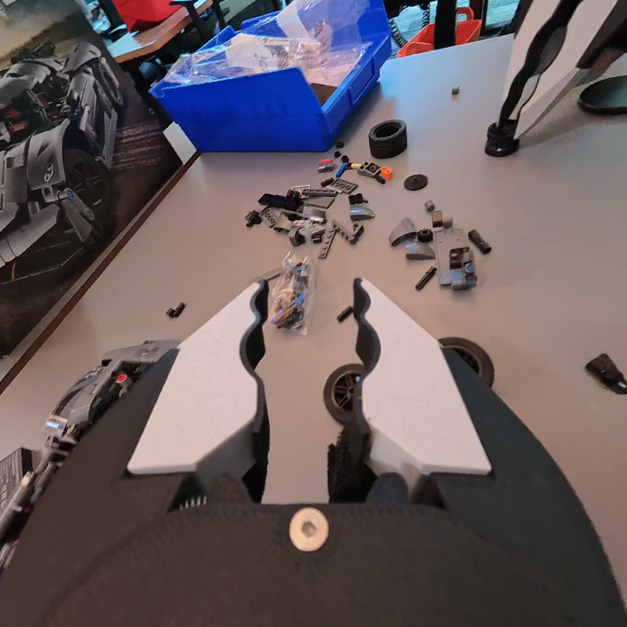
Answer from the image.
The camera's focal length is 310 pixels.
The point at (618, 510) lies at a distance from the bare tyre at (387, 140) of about 35.6 cm.
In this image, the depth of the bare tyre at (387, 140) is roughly 34.7 cm.
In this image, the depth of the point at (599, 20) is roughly 21.4 cm.
